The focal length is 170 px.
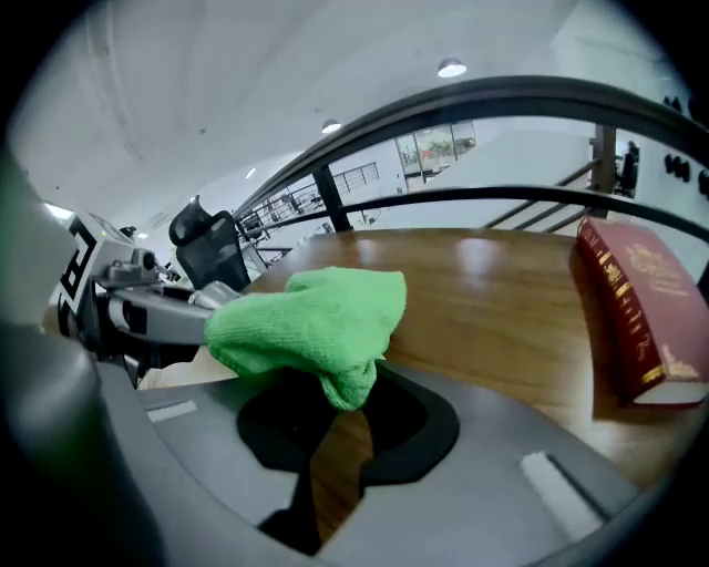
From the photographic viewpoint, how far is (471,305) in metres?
0.168

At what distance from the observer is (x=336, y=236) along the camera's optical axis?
0.511 metres

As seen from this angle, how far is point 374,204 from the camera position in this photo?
0.502m

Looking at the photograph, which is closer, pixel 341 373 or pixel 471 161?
pixel 341 373

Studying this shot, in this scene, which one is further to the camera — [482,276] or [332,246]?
[332,246]

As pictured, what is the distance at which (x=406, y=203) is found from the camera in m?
0.441

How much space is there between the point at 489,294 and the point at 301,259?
42.9 cm

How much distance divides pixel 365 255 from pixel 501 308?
25.9 cm

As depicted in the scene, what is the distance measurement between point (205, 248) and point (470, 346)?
110.3cm

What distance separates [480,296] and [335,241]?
388 mm

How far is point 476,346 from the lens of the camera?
131mm

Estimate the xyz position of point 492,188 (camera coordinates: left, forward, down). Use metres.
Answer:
(-0.304, 0.286, -0.195)

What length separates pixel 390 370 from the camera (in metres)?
0.075

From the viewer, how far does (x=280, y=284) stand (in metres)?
0.378

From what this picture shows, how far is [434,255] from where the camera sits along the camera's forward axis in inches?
10.46

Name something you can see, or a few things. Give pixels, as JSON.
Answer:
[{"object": "green cloth", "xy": [316, 325]}]

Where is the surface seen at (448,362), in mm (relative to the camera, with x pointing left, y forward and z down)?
(-84, 131, 80)

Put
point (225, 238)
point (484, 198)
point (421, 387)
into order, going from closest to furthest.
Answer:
point (421, 387)
point (484, 198)
point (225, 238)
